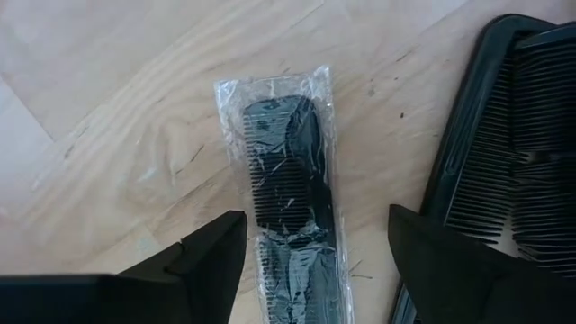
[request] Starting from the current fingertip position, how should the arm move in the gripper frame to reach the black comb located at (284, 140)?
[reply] 0.5 inches to the left / 1.1 inches up / 0.0 inches forward
